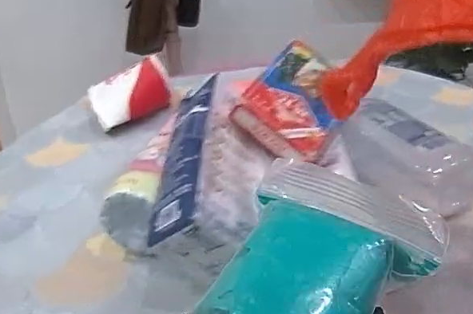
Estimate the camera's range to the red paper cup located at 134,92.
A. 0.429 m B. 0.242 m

A

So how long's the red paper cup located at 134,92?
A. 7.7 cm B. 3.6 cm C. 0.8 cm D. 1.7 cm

A

